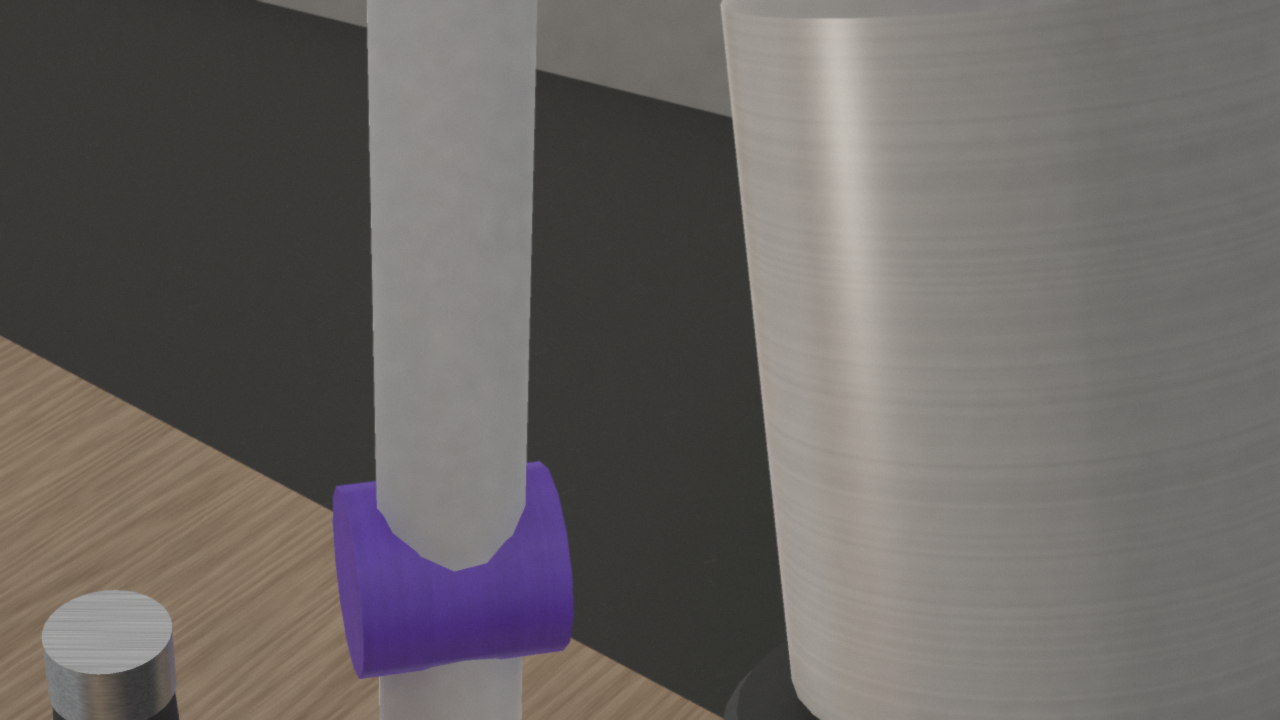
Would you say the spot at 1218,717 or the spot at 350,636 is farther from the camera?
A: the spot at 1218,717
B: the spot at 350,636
B
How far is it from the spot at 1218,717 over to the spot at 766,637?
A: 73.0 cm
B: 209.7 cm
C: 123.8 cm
B
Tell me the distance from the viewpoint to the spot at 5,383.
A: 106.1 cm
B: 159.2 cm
A
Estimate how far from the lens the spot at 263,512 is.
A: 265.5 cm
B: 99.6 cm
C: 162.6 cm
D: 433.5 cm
B
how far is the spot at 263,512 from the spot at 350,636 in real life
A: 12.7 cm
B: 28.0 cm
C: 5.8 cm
B
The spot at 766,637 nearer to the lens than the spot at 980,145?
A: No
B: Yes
A
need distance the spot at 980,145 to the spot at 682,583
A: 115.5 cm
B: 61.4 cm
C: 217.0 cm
C
